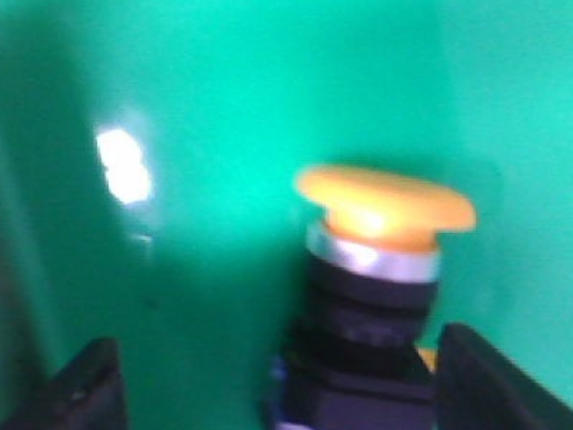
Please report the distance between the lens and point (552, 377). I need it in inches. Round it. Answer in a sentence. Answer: The z-distance from the camera to point (552, 377) is 6 in.
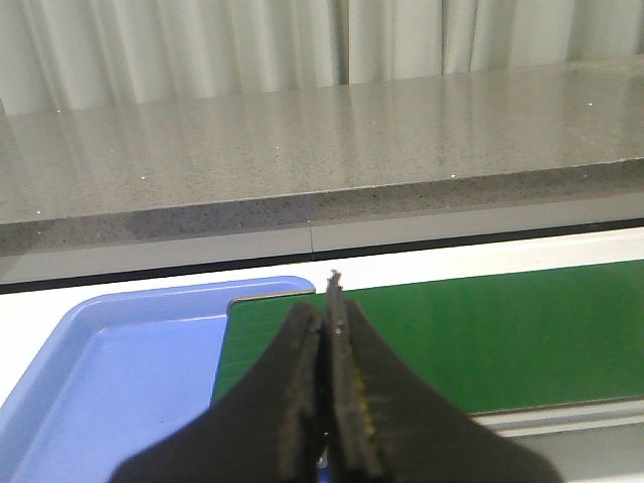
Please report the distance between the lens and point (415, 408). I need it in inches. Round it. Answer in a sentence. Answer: The z-distance from the camera to point (415, 408) is 3 in.
